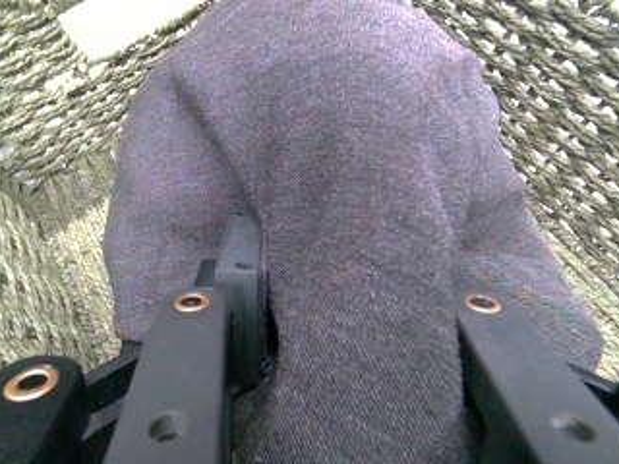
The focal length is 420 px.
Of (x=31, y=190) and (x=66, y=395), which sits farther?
(x=31, y=190)

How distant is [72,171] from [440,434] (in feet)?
0.94

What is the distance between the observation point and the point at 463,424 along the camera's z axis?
2.53 inches

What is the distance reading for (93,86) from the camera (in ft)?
0.78

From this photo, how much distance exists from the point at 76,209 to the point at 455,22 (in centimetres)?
24.8

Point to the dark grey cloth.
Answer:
(337, 194)

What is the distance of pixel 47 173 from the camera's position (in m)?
0.27

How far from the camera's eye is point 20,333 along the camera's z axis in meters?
0.17

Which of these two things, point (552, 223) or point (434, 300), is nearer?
point (434, 300)

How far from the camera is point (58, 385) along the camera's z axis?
5.8cm

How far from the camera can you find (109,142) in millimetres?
279

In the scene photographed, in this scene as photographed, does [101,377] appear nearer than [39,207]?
Yes

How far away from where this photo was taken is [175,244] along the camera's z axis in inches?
3.92

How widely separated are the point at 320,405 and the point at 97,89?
246 mm

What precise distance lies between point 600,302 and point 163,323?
0.24 metres

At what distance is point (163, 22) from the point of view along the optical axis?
9.20 inches

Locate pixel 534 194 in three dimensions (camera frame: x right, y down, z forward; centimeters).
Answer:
(12.4, -2.1, 23.9)

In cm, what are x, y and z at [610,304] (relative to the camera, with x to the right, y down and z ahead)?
(15.4, 3.7, 22.5)
